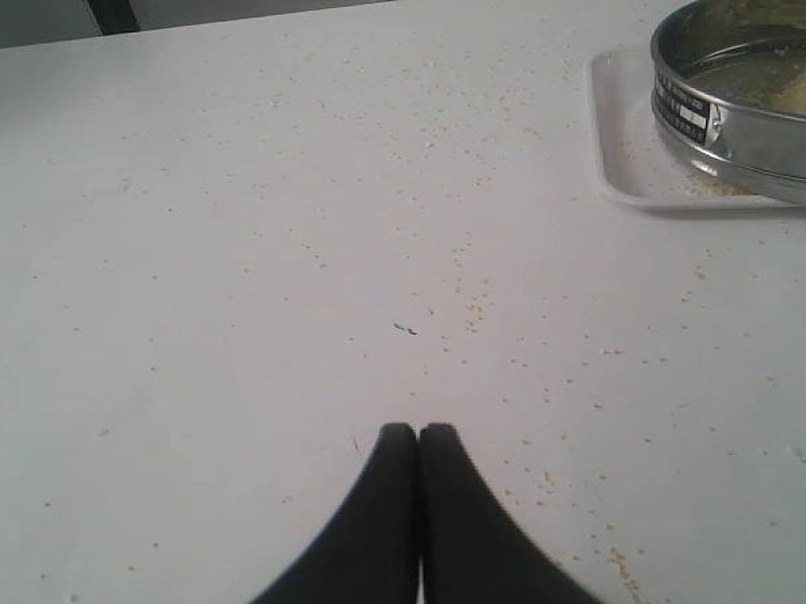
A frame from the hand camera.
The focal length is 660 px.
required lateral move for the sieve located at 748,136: right
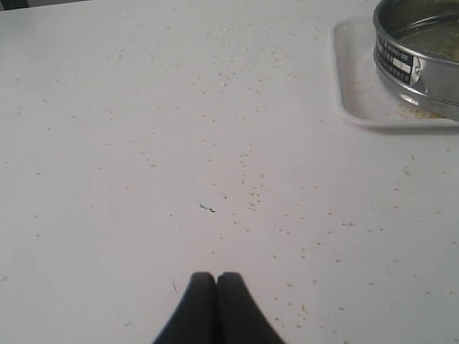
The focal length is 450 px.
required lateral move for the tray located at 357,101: right
